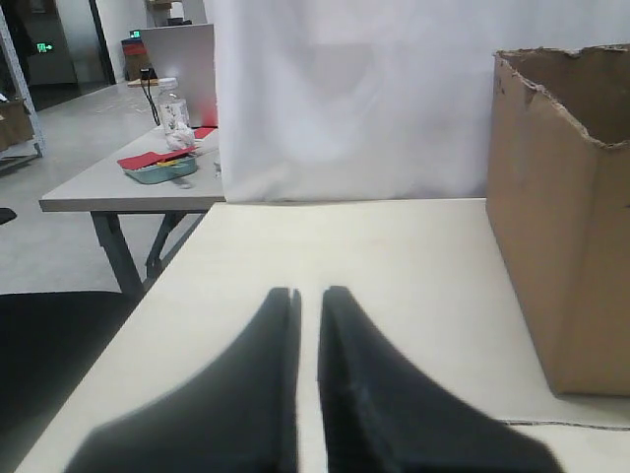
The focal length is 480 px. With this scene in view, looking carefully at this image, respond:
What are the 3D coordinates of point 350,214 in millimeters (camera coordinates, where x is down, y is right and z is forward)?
(0, 52, 663)

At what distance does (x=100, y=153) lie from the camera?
3318 millimetres

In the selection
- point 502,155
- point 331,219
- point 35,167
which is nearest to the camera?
point 502,155

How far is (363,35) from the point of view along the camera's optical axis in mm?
596

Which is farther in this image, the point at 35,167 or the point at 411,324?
the point at 35,167

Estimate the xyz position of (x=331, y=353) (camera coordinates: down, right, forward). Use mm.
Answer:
(25, 3, 87)

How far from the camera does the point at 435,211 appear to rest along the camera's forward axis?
0.643 metres

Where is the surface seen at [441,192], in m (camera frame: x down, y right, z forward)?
(-0.031, 0.180, 0.682)

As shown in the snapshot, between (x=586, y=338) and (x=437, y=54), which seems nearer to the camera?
(x=586, y=338)

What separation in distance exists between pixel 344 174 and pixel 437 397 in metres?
0.617

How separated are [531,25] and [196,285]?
496mm

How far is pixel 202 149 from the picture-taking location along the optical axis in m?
1.019

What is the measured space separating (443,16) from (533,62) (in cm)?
11.7

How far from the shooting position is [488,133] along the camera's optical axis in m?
0.637

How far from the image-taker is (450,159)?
25.89 inches

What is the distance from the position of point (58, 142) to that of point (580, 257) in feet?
13.114

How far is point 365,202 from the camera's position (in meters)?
0.690

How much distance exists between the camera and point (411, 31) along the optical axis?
590 mm

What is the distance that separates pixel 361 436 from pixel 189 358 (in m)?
0.404

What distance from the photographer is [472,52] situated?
1.959 feet

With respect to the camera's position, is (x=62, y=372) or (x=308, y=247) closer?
(x=62, y=372)

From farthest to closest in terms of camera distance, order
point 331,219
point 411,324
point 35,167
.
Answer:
point 35,167 → point 331,219 → point 411,324

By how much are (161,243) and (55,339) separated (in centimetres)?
48.8
